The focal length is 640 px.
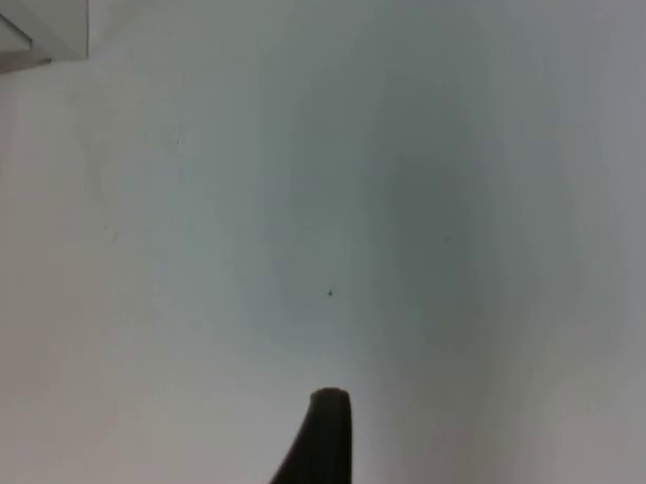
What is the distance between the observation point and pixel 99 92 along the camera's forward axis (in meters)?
0.34

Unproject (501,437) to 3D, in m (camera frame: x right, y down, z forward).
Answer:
(0.085, 0.094, 0.309)

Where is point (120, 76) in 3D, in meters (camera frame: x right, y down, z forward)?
(-0.105, -0.086, 0.340)

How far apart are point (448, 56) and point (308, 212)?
0.11 meters

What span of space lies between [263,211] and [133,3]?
0.426 ft

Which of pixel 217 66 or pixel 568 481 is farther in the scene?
pixel 217 66

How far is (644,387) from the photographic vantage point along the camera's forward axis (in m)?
0.31

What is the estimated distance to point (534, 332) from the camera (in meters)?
0.32

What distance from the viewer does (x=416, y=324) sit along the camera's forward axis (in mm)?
318

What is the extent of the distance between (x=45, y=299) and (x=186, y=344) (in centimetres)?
7.6

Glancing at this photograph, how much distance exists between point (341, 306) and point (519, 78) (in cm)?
14.5

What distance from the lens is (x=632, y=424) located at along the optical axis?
1.008ft

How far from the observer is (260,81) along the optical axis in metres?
0.34

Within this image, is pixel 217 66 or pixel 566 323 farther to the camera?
pixel 217 66

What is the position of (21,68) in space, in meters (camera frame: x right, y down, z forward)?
(-0.156, -0.090, 0.341)

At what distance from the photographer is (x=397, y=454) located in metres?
0.31

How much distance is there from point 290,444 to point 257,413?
0.02 metres

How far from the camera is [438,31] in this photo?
0.34 meters

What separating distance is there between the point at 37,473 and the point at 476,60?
0.985 feet

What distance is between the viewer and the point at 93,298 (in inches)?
12.85
